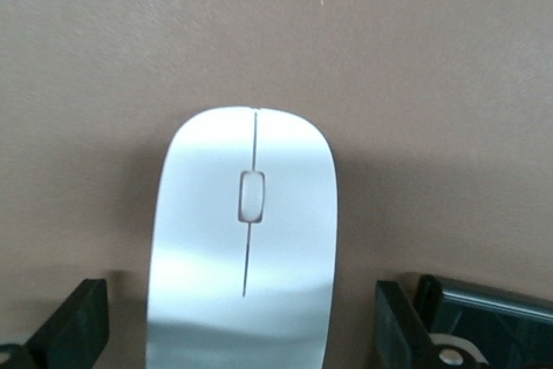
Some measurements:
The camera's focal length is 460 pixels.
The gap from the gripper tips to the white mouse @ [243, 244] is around 2.8 centimetres.
